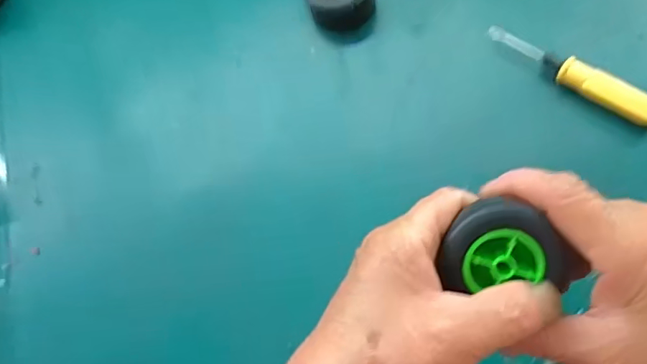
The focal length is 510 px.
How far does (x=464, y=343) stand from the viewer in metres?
0.161

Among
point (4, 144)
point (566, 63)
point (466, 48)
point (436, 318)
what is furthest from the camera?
point (4, 144)

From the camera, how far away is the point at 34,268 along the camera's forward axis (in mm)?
352

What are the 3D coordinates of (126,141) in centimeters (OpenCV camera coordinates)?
(-12.4, -2.5, 37.7)

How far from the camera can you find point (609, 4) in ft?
1.148

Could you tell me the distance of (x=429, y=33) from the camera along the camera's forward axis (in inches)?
14.38

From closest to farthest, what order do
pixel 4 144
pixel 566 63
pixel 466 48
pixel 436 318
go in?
pixel 436 318
pixel 566 63
pixel 466 48
pixel 4 144

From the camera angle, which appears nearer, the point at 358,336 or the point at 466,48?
the point at 358,336

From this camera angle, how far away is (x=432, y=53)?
358 millimetres

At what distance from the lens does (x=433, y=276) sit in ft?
0.600

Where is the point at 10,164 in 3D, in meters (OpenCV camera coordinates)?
(-0.197, -0.008, 0.387)

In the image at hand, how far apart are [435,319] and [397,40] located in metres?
0.251

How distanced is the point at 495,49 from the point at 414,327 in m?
0.244

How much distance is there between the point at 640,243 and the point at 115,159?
1.061ft

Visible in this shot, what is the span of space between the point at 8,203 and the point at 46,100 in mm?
79

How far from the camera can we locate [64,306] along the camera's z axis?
1.116ft

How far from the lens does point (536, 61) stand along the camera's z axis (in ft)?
1.066

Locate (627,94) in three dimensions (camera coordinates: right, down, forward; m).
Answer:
(0.191, -0.055, 0.291)

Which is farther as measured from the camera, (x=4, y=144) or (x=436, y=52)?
(x=4, y=144)

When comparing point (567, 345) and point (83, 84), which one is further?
point (83, 84)

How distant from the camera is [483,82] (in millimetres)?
338

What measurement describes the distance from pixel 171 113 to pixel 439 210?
23.7 cm

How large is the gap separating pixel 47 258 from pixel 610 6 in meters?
0.415
